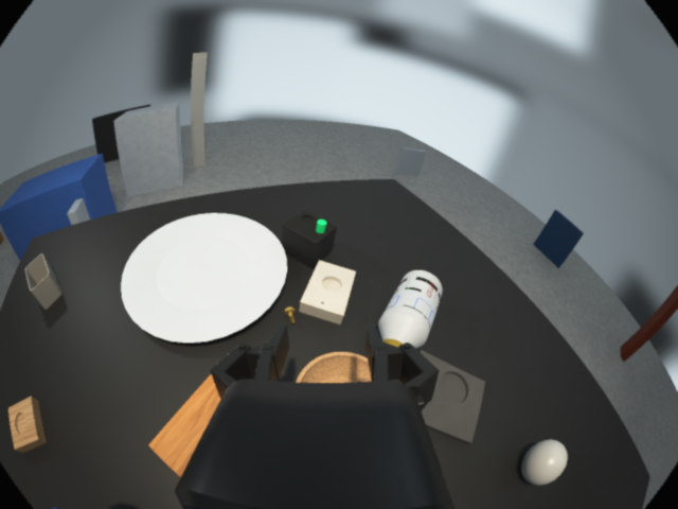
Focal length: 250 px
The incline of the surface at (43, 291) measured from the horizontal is 90 deg.
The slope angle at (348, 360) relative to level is 60 deg.
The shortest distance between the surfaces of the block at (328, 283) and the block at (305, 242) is 0.6cm.
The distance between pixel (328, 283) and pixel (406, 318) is 12.0cm.
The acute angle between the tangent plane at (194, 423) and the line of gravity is 90 deg.
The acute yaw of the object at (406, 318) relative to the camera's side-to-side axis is 59 deg.
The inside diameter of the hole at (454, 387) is 4.5cm.
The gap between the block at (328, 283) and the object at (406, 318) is 4.3cm.
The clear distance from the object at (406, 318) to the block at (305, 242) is 12.2cm.
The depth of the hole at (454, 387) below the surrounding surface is 0.6cm.
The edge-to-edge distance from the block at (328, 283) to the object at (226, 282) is 3.0cm.
